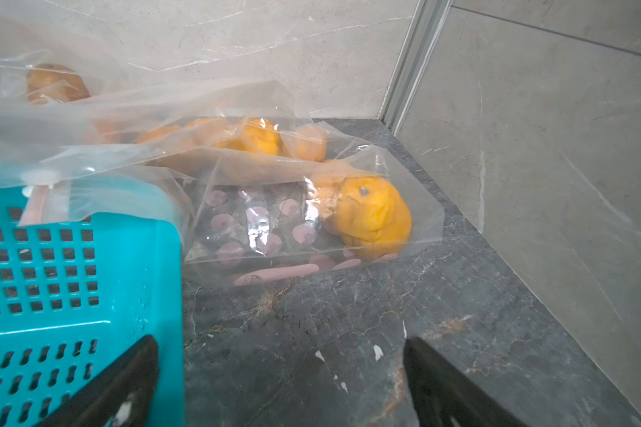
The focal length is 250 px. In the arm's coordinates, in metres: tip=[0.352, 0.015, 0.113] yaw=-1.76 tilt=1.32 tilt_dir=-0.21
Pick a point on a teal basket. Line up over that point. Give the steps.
Teal basket: at (55, 294)
Where the gripper would land: (272, 412)
Gap right in the picture ≈ -0.151 m
Gap up in the picture ≈ 0.049 m
Picture right, in the arm's axes = (cos(yaw), sin(yaw)) = (cos(-1.76), sin(-1.76)) = (-0.188, -0.982)
Picture up, in the arm's axes = (-sin(yaw), cos(yaw)) = (0.982, -0.188)
Move = gap right * picture right + gap up * picture up = -0.151 * (-0.188, -0.982) + 0.049 * (0.982, -0.188) = (0.077, 0.139) m
New position = tip + move = (0.352, 0.015) + (0.077, 0.139) = (0.429, 0.154) m
Length of the move = sqrt(0.077^2 + 0.139^2) = 0.159 m
Lined up to begin with (within 0.02 m)? 0.159 >= 0.02, so no
